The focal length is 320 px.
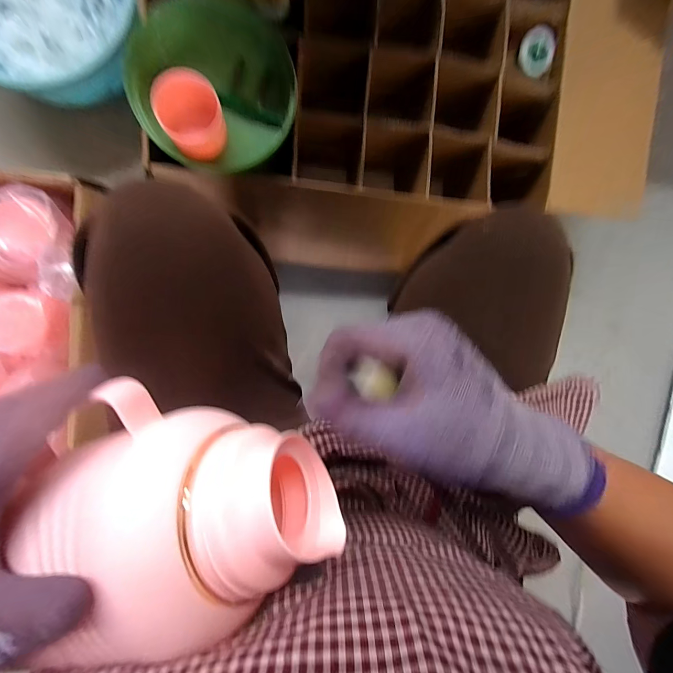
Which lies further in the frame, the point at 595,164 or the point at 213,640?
the point at 595,164

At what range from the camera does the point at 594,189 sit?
2.302 ft

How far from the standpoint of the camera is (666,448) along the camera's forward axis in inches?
39.89

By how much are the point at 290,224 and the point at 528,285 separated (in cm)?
43.8

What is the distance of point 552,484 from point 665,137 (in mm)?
1228

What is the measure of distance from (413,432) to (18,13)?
3.068 feet

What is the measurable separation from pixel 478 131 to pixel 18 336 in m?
0.794

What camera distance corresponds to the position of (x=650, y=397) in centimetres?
76.0

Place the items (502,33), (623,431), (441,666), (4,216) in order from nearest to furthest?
1. (441,666)
2. (4,216)
3. (502,33)
4. (623,431)

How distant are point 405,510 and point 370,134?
1.800 feet

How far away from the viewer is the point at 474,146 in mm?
582

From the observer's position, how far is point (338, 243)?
0.624 m

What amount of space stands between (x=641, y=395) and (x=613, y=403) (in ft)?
0.191

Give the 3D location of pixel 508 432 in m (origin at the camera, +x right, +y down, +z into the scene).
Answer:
(0.082, 0.046, 0.152)

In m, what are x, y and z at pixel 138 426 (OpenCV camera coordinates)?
(-0.109, 0.050, 0.175)

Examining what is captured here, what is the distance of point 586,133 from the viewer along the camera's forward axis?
0.693 meters

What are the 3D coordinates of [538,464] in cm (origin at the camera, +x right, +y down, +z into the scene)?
(10.1, 6.4, 15.8)

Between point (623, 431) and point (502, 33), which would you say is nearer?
point (502, 33)

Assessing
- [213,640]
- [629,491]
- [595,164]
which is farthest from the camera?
[595,164]

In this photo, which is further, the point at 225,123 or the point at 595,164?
the point at 595,164

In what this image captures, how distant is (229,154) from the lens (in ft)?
1.588

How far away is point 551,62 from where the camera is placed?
53.6 centimetres

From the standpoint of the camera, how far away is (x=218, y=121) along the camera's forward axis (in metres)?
0.450
